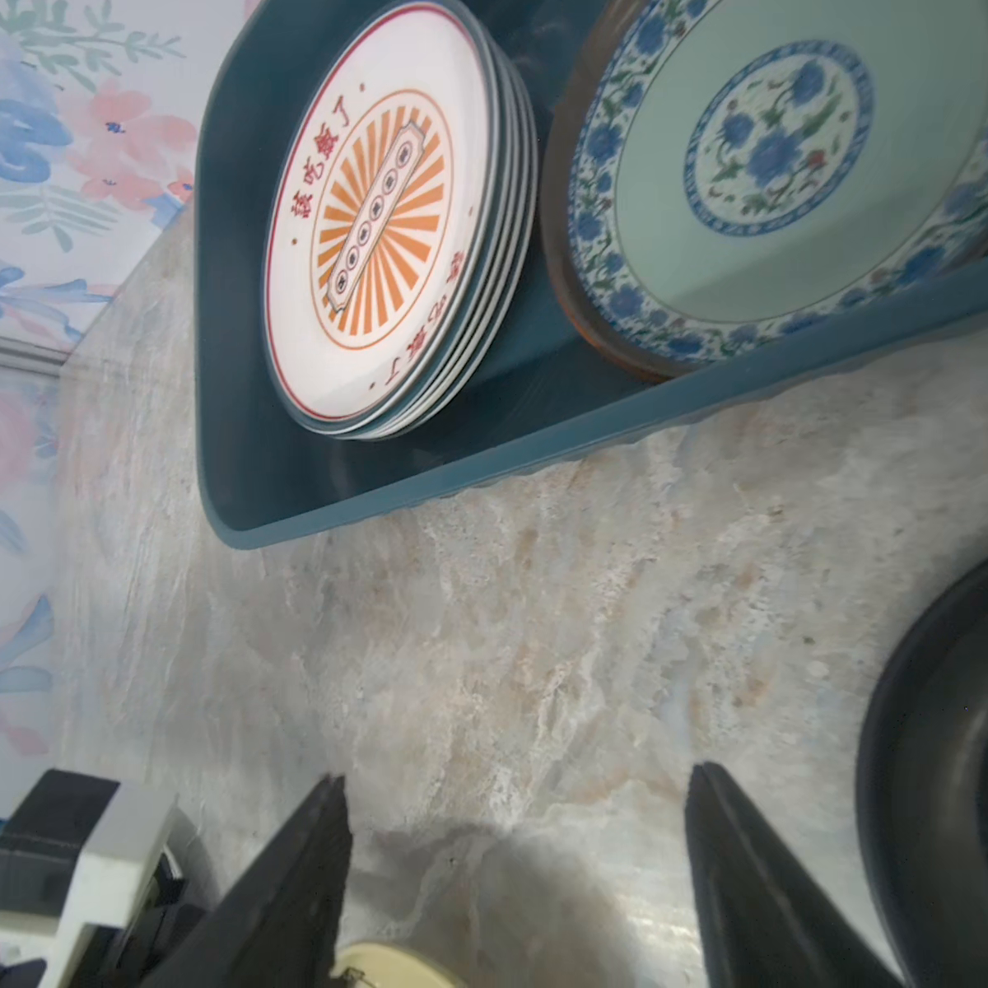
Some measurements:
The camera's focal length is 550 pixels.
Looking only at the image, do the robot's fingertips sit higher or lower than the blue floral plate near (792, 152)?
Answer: lower
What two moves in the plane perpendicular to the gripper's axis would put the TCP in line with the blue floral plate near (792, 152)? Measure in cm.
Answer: 8.3 centimetres right / 9.9 centimetres up
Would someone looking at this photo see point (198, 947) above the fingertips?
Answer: no
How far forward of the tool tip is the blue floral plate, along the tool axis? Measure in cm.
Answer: 13.2 centimetres
